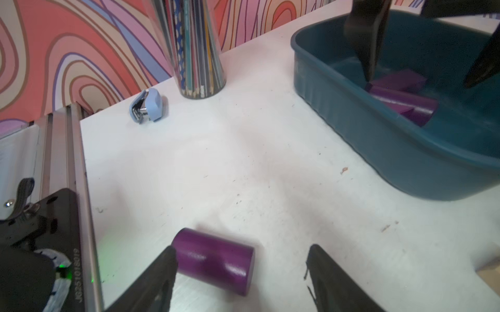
Question: Please report the left/right offset of the purple cylinder seen at (213, 260) from the gripper.
a. 2.0 centimeters right
b. 2.0 centimeters left
Answer: b

Question: The purple cylinder seen at (213, 260): how far in front of the fingers, along the direction the hand points?
Answer: 1.7 centimeters

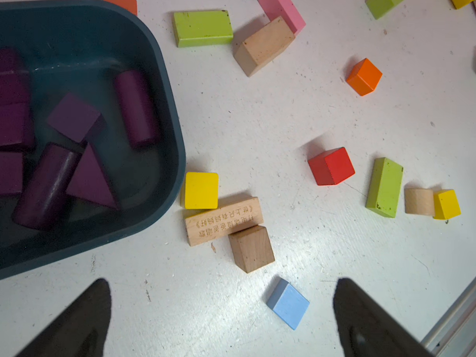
Question: Please report the left/right offset of the bin seen at (166, 99) from the gripper.
a. 4.2 centimeters left
b. 4.2 centimeters right
Answer: a

Question: The dozen bricks seen at (0, 128): how far in front of the fingers, along the direction the hand points?
a. 19.8 centimeters
b. 12.3 centimeters
c. 7.6 centimeters
Answer: b

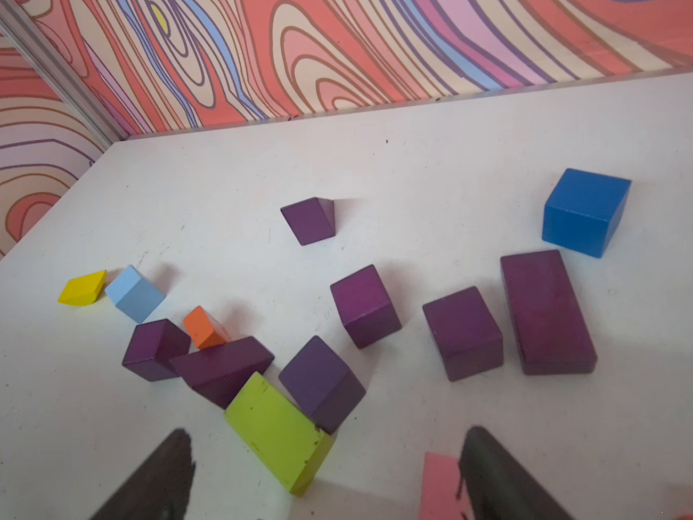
Question: Please report the left/right offset of the lime block seen at (279, 432) from the gripper.
a. 2.6 centimeters left
b. 2.6 centimeters right
Answer: a

Question: The lime block seen at (279, 432): how far in front of the fingers, along the direction the hand points?
a. 14.3 centimeters
b. 6.8 centimeters
Answer: b

